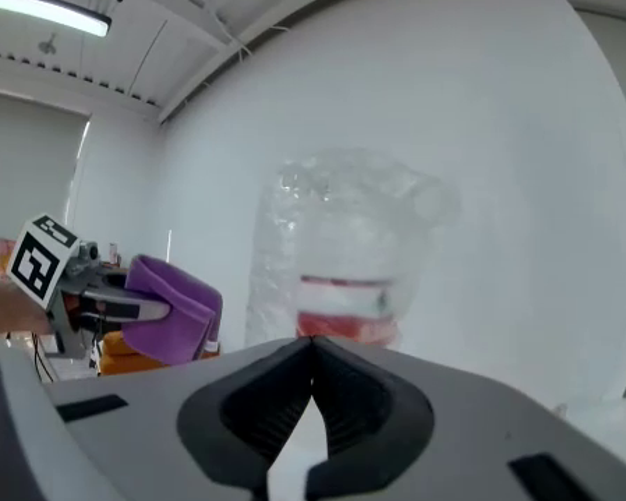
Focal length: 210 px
(1) Where along the depth axis is the cloth seen at [176, 306], counting from the camera (millimeters)? Format: JSON
Solution: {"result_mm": 240}
(2) What's the distance from my viewpoint to pixel [292, 359] (millimeters)? Format: JSON
Solution: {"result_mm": 91}
(3) Measure the straight-line distance from pixel [201, 115] to the cloth seen at [176, 306]. Give it in millimeters. Format: JSON
Solution: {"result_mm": 2049}
(4) How much distance separates the camera from pixel [165, 212] (millimeters)? Format: JSON
Solution: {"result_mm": 1880}
(5) How far away does pixel [307, 60] sit from the point where this was shot (millimeters)? Format: JSON
Solution: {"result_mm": 885}
(6) Given pixel [208, 237] and pixel [201, 115], return the one closer to the camera. Format: JSON
Solution: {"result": "pixel [208, 237]"}
(7) Quick one: depth of pixel [317, 43] (millimeters)? Format: JSON
Solution: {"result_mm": 856}
(8) Pixel [209, 138] — depth (millimeters)? Format: JSON
Solution: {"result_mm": 1421}
